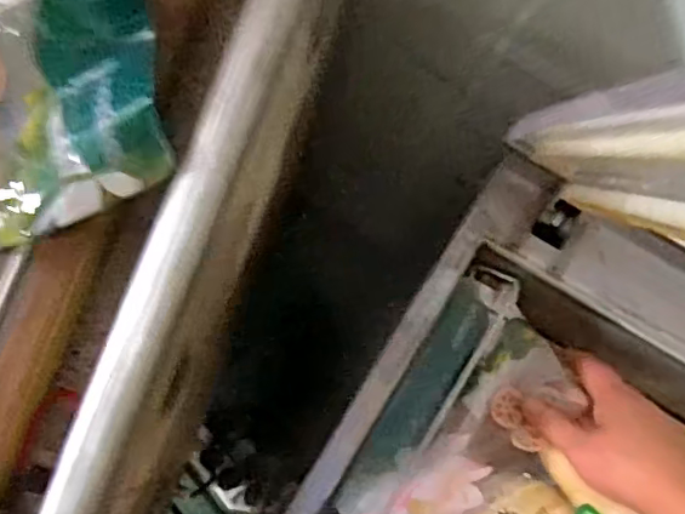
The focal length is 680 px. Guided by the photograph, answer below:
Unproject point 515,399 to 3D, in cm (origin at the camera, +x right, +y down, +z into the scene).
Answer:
(12.1, 10.6, 50.6)

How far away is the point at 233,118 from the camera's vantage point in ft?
0.917

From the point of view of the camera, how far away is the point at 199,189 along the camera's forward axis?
0.267 metres

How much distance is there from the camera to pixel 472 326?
1.712ft

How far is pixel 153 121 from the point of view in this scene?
0.872ft

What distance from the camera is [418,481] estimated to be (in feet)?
1.533

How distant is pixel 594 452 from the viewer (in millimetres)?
450

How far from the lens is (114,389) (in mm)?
235

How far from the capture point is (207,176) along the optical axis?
270 millimetres

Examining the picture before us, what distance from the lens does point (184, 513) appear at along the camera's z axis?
3.257 feet

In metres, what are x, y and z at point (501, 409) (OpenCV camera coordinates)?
(0.110, 0.112, 0.499)

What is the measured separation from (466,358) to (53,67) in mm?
357

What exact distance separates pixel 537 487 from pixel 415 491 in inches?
3.57

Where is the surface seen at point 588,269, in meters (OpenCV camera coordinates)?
(0.171, 0.015, 0.531)
